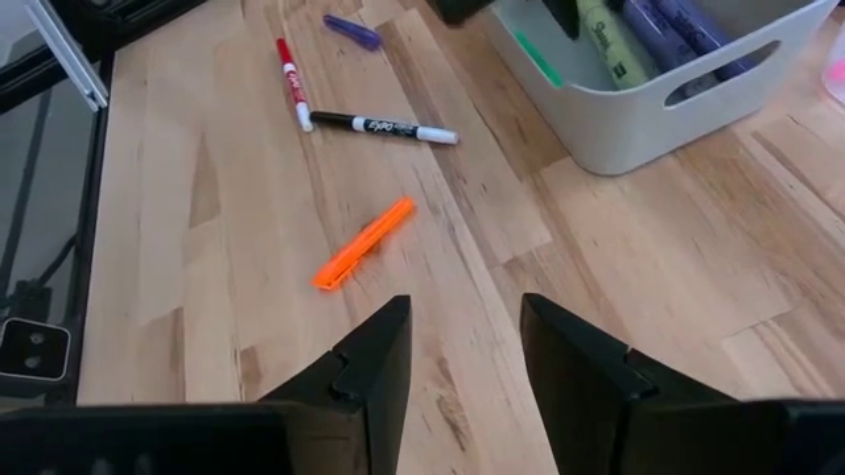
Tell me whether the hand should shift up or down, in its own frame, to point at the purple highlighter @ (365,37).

For pointing at the purple highlighter @ (365,37), the required vertical shift in the gripper frame is up.

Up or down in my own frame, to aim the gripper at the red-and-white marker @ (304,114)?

In the end effector's frame, pointing straight at the red-and-white marker @ (304,114) requires the gripper to move up.

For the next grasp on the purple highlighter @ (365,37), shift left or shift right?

Relative to the end effector, the purple highlighter @ (365,37) falls on the left.

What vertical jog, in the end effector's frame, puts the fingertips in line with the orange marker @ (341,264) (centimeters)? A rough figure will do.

The up/down offset of the orange marker @ (341,264) from the tool axis, in gripper coordinates, is 6 centimeters down.

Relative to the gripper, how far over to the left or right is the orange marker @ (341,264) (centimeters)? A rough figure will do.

The left-right offset of the orange marker @ (341,264) with respect to the end effector is 7 centimeters to the left.

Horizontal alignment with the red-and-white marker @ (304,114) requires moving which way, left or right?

In the photo, the red-and-white marker @ (304,114) is found to the left of the gripper.

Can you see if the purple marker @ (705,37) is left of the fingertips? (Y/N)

N

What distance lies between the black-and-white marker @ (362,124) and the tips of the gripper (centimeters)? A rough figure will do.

From the fingertips, the distance to the black-and-white marker @ (362,124) comes to 26 centimeters.

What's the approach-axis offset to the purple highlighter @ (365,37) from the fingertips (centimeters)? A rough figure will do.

Along the gripper's pointing direction, the purple highlighter @ (365,37) lies ahead of the fingertips by 34 centimeters.

